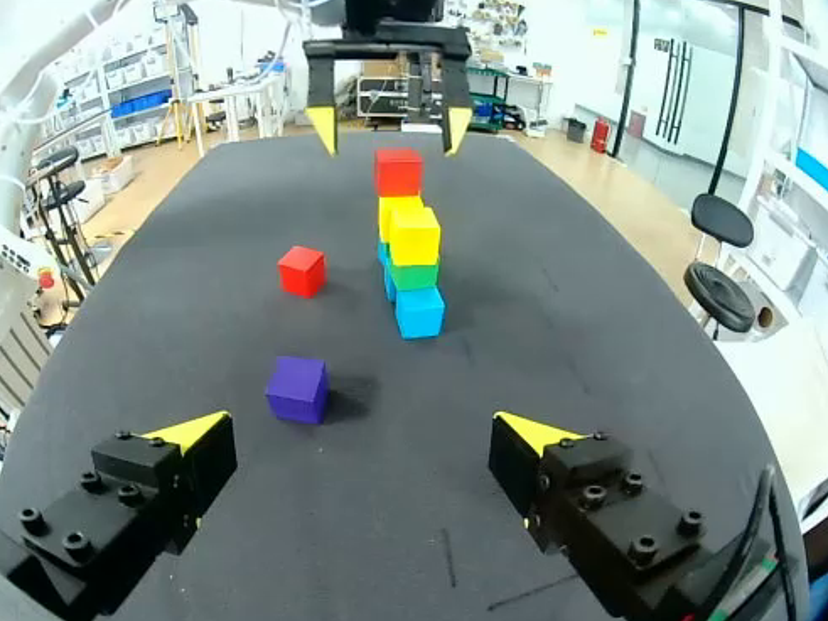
gripper aperture needed for the yellow cube @ column 415, row 228?
1: 6 cm 2: 3 cm 3: 2 cm 4: 1 cm
2
How wide does the red cube @ column 302, row 267 measure?
4 cm
How wide does the blue cube @ column 422, row 306 measure?
3 cm
Range to the blue cube @ column 422, row 306?
1: 26 cm 2: 14 cm 3: 46 cm
1
what is distance between the yellow cube @ column 415, row 228 and the red cube @ column 302, row 267
1: 5 cm 2: 11 cm 3: 23 cm
2
